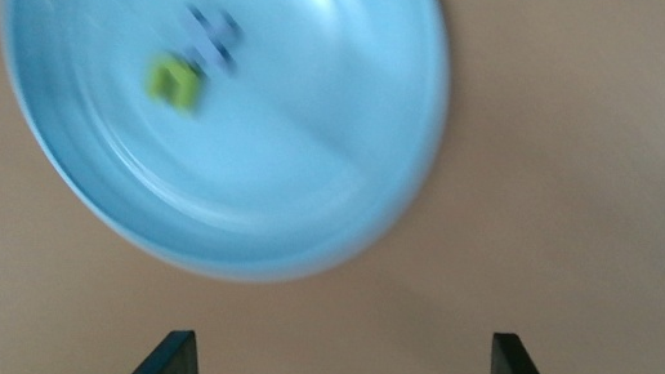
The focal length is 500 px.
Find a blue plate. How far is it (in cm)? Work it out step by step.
Location: (346, 179)
Edge pixels: (8, 68), (449, 68)
Apparent size = 449 - 8 = 441 px
True size ≈ 19.7 cm
Depth = focal length · true size / apparent size = 500 · 19.7 / 441 = 22.3 cm
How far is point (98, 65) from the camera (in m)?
0.24
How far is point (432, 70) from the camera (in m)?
0.21
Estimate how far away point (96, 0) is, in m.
0.22
